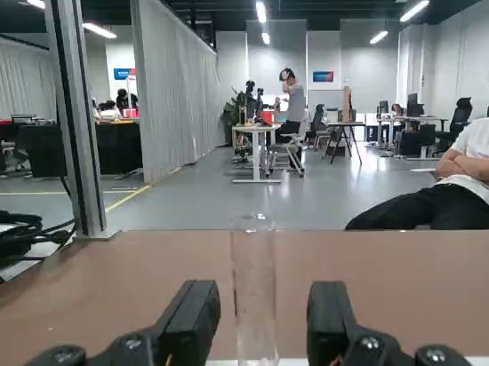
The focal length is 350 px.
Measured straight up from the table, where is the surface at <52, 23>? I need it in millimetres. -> 355
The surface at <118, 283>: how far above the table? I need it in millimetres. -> 0
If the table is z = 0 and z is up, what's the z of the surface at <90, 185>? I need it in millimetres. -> 96
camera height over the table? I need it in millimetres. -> 220
